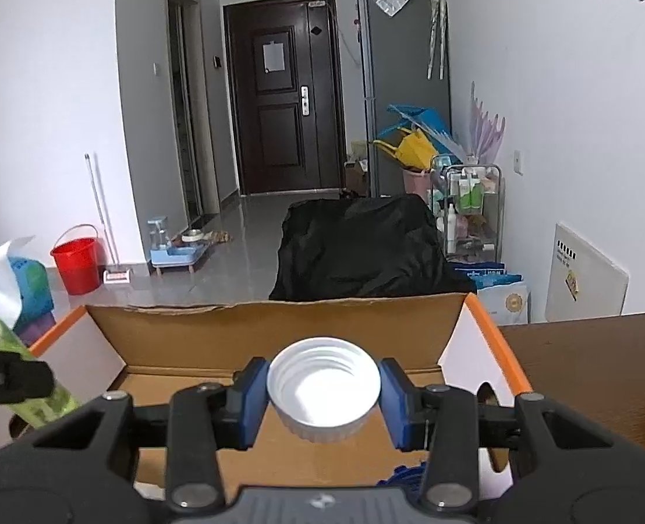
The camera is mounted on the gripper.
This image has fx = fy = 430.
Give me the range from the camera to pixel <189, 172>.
Approximately 3.470 meters
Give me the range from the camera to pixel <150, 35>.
Approximately 2.581 meters
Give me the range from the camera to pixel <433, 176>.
Approximately 1.951 meters
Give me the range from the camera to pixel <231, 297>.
Approximately 2.309 meters
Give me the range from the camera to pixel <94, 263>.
Approximately 2.502 meters
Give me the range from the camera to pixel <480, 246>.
Approximately 1.825 meters
